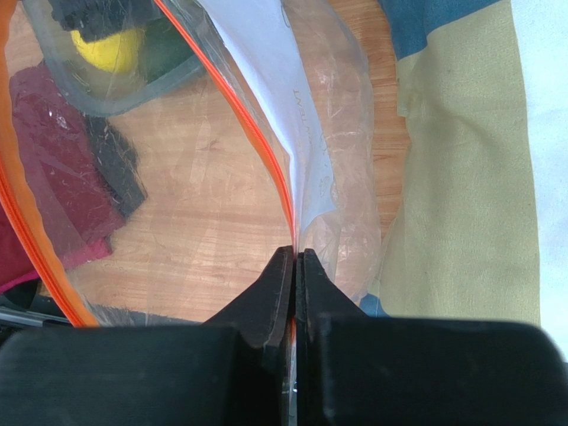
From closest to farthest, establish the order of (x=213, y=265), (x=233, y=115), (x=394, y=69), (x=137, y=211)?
(x=394, y=69) → (x=233, y=115) → (x=213, y=265) → (x=137, y=211)

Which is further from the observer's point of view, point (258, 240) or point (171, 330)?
point (258, 240)

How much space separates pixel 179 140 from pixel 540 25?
348 mm

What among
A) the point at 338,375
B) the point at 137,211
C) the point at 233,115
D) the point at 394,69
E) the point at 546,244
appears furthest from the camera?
the point at 137,211

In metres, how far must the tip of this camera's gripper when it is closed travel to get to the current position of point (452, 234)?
0.12

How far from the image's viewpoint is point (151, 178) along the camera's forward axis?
450mm

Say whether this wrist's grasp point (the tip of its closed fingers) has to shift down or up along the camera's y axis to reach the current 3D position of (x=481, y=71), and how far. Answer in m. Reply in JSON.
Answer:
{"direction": "up", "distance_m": 0.089}

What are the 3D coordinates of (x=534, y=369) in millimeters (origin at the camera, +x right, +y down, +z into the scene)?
(21, 13, 31)

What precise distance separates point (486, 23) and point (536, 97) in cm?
4.4

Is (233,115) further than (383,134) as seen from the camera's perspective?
Yes

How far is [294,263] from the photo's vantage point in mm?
126

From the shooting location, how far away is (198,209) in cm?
42.9

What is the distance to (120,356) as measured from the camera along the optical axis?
0.03 meters

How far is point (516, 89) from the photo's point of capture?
0.595 feet

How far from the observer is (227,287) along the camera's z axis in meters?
0.43

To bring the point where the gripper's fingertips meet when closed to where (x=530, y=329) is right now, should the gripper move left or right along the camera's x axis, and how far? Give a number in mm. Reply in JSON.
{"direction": "right", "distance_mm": 19}

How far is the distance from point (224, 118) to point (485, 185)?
0.28 metres

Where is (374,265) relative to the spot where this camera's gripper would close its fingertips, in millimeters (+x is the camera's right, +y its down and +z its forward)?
(77, 29, 183)

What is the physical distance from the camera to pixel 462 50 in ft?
0.64

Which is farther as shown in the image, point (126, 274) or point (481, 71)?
point (126, 274)

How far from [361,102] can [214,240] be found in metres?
0.21

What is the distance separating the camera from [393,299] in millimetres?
281

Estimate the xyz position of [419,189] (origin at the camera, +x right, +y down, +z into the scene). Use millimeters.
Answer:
(87, -15, 242)

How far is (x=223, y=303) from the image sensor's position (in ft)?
1.42

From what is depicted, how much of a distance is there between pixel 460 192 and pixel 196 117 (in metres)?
0.29

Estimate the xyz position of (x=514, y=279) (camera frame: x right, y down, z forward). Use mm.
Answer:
(125, 36, 203)

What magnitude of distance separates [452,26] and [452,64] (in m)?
0.02
